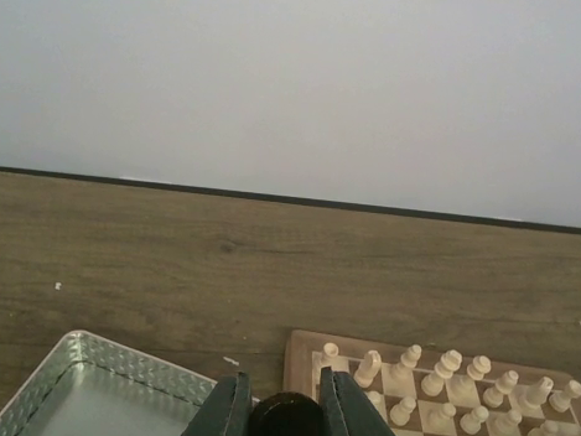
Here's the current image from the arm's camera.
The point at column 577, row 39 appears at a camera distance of 0.56 m.
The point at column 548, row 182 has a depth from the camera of 0.71 m.
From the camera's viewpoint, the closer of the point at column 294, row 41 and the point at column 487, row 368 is the point at column 487, row 368.
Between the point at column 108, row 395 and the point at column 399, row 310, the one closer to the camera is the point at column 108, row 395.
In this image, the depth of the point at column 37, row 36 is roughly 0.50 m.
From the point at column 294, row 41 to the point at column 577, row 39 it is 0.33 m.
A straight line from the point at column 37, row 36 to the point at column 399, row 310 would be 0.48 m long.
